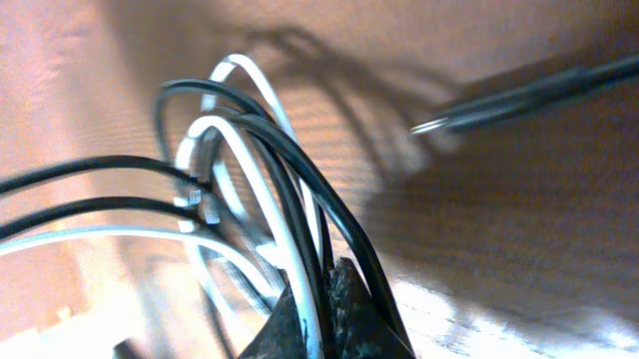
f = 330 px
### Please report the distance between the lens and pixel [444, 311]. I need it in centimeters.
9.2

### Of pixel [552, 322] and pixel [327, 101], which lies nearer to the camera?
pixel [552, 322]

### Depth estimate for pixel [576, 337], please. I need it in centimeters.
7.0

